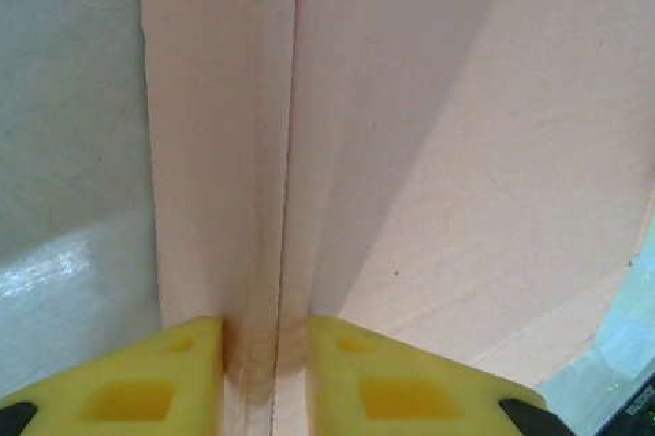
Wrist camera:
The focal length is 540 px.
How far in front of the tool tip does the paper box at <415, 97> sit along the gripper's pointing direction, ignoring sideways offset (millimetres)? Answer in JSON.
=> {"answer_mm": 16}
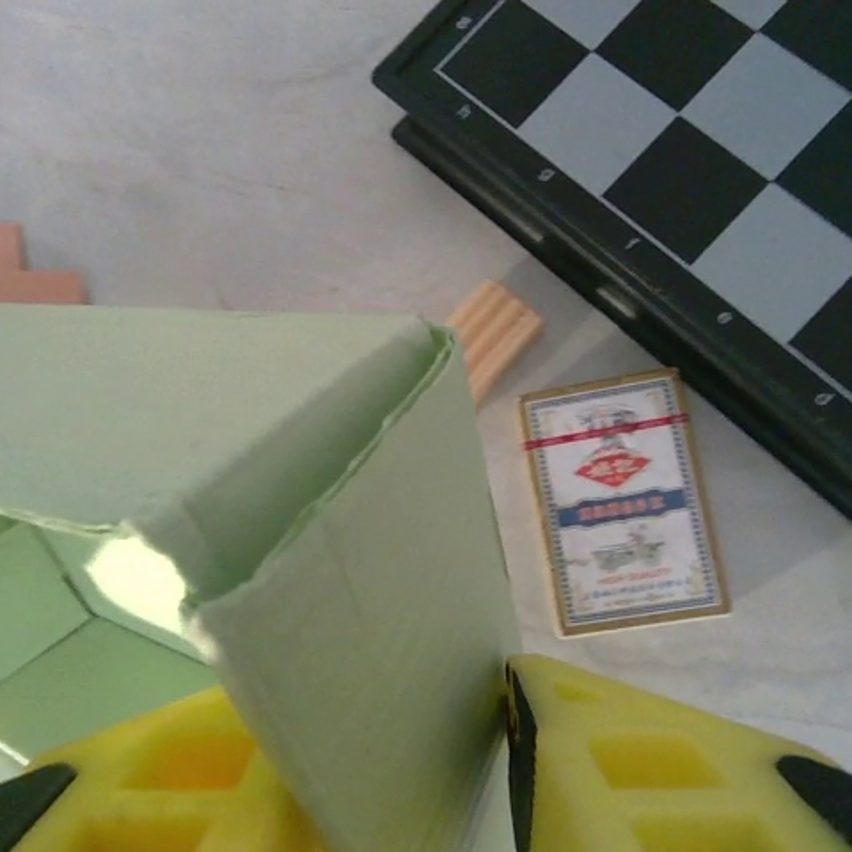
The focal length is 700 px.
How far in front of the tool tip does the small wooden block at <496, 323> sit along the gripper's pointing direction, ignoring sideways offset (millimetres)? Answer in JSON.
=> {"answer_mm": 191}
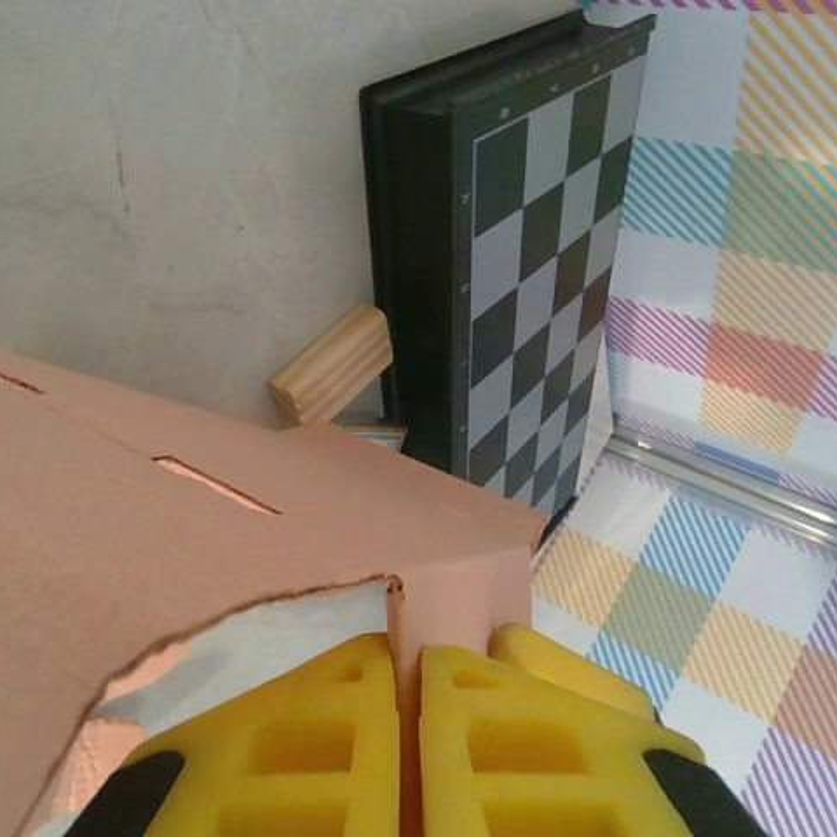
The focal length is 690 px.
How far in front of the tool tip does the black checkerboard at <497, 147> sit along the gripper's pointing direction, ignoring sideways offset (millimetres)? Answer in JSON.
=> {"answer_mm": 224}
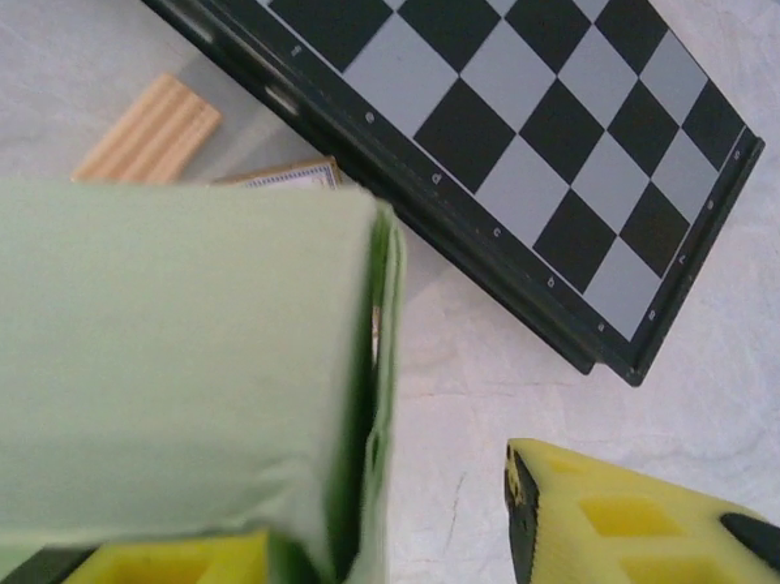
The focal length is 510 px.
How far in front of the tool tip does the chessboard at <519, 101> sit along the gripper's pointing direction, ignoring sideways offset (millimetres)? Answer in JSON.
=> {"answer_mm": 193}
